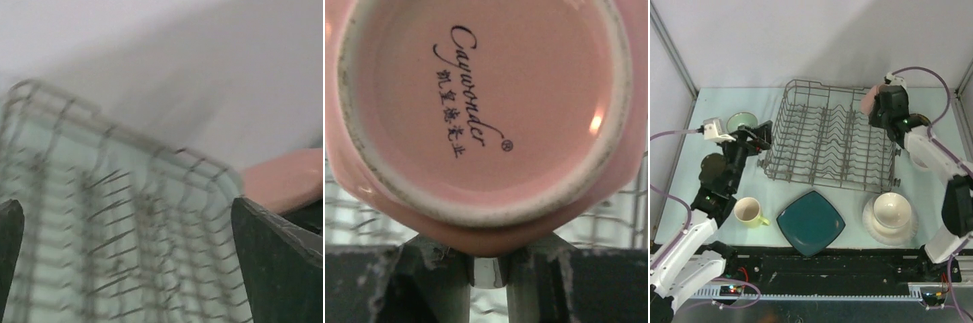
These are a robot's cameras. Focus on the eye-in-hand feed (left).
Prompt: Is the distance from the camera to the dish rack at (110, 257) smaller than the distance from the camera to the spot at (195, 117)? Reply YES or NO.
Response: YES.

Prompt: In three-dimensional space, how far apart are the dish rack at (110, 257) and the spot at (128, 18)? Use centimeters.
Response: ~36.2 cm.

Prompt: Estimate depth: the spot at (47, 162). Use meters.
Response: ~0.575 m.

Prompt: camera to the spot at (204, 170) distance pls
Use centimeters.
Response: ~84.5 cm.

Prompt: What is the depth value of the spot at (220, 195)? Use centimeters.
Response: ~81.5 cm.

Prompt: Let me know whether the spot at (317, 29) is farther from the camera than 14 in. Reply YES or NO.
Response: YES.

